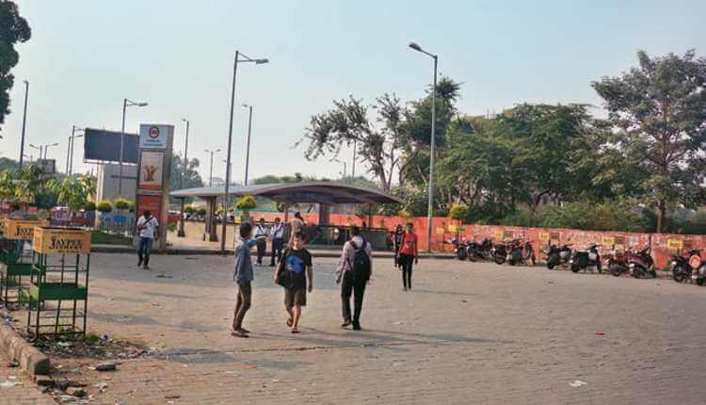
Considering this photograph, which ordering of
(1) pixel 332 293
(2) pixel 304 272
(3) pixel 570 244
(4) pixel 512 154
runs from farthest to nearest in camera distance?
(4) pixel 512 154 → (3) pixel 570 244 → (1) pixel 332 293 → (2) pixel 304 272

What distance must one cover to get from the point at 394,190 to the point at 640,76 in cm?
2521

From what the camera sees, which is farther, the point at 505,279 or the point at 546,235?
the point at 546,235

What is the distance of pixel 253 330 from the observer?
390 inches

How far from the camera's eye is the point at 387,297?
14.8m

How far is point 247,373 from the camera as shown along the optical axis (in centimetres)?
725

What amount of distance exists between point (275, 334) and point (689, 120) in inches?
1205

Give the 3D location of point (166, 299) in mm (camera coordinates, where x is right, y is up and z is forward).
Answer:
(-3451, -1799, 12594)

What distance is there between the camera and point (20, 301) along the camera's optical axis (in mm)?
10625

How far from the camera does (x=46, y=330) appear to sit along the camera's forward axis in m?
8.71

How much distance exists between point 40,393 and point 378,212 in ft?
161

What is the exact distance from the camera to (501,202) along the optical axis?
44.1 metres

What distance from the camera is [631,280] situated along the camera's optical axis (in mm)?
23875

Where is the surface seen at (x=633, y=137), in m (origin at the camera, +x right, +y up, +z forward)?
(14.87, 3.47, 36.22)

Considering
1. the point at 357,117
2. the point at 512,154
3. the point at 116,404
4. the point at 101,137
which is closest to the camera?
the point at 116,404

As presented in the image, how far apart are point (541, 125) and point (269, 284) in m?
33.8

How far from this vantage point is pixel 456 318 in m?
12.0

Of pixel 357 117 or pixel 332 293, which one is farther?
pixel 357 117

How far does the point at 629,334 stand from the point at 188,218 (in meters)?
53.6

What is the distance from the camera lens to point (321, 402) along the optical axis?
20.6 feet

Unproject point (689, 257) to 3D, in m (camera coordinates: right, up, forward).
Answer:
(12.00, -1.96, 24.31)

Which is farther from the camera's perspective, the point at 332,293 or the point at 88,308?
the point at 332,293

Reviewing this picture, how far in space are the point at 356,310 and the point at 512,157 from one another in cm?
3523
